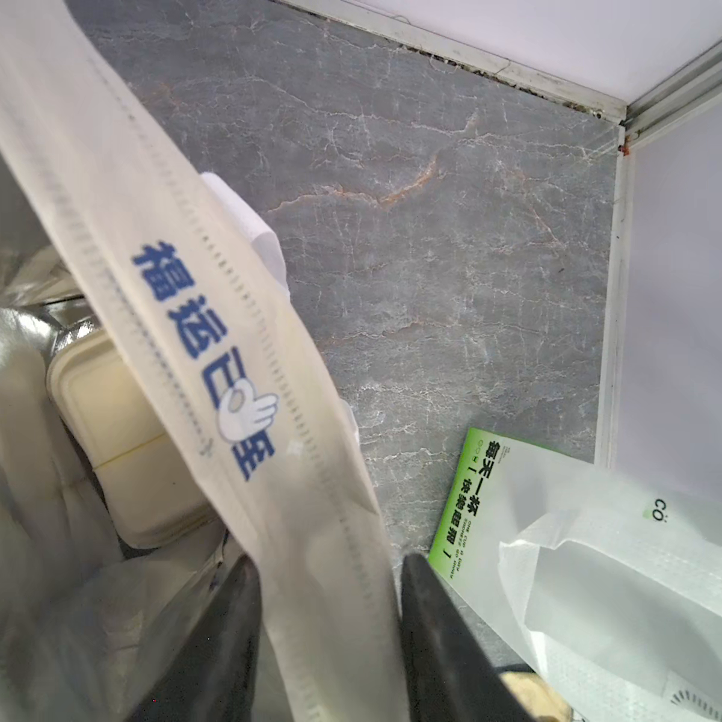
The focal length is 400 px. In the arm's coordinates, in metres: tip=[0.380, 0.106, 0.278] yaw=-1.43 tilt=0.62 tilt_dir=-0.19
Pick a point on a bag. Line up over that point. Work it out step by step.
Bag: at (671, 605)
Spot straight below the gripper: (329, 581)
Offset right in the picture ≈ 0.180 m
Offset up in the picture ≈ -0.048 m
Picture right, in the arm's axes = (cos(yaw), sin(yaw)) = (cos(-1.43), sin(-1.43)) = (0.140, -0.990)
Picture up, in the arm's axes = (-sin(yaw), cos(yaw)) = (0.990, 0.140)
Move = offset right · picture right + offset up · picture up = 0.180 · (0.140, -0.990) + (-0.048) · (0.990, 0.140) = (-0.022, -0.185) m
Target = tip + move = (0.380, 0.106) + (-0.022, -0.185) = (0.358, -0.079) m
Length of the move = √((-0.022)² + (-0.185)²) = 0.186 m
Lined up before the move (within 0.02 m)? 0.186 ≥ 0.02, so no
